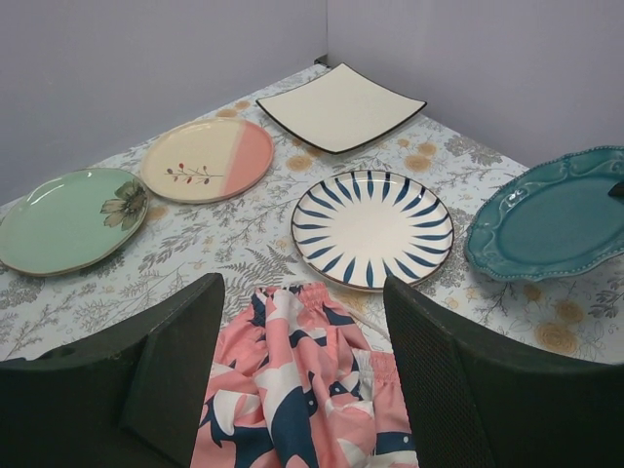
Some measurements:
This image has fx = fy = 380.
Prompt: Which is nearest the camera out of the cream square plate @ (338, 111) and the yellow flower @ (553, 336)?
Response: yellow flower

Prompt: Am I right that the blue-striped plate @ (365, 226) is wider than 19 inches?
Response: No

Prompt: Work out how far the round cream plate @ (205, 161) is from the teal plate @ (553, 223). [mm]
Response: 478

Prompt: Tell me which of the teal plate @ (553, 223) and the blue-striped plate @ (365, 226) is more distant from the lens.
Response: blue-striped plate

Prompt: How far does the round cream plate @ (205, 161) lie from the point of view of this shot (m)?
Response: 0.600

